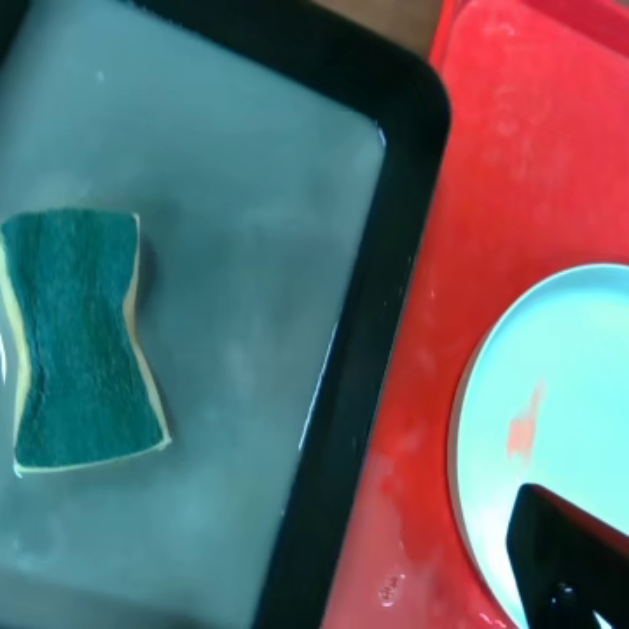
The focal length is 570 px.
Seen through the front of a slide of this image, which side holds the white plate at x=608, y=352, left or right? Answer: Right
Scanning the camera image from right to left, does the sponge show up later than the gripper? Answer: Yes
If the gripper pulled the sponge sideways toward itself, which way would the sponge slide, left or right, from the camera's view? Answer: Right
